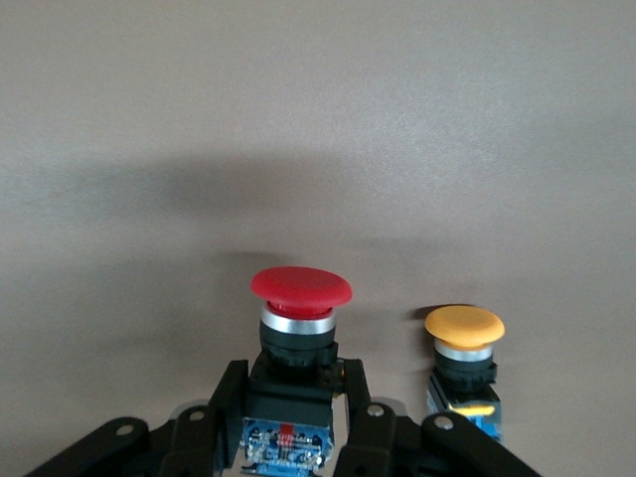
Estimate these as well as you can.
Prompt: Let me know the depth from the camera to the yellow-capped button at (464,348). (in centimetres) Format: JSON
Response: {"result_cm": 19.2}

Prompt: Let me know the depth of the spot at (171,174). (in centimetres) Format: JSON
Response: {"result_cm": 20.2}

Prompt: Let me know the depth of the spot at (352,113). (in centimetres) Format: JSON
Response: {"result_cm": 19.7}

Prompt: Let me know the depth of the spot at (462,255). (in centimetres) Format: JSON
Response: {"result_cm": 21.2}

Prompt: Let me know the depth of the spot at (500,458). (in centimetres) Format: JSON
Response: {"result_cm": 9.3}

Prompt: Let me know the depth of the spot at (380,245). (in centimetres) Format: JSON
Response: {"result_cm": 21.0}

